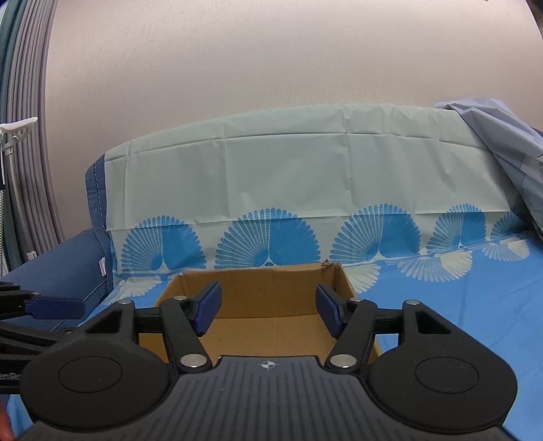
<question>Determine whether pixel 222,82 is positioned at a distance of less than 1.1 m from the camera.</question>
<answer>Yes</answer>
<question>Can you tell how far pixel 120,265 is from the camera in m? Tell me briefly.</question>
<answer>The image puts pixel 120,265 at a depth of 0.66 m.</answer>
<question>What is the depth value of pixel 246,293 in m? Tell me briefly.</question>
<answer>The range from the camera to pixel 246,293 is 0.43 m.</answer>
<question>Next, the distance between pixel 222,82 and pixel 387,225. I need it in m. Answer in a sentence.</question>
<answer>A string stretched from pixel 222,82 to pixel 387,225 would measure 0.67 m.</answer>
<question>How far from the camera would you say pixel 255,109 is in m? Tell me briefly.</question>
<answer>The distance from the camera to pixel 255,109 is 0.75 m.</answer>
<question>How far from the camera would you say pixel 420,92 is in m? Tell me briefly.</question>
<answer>The camera is separated from pixel 420,92 by 0.70 m.</answer>
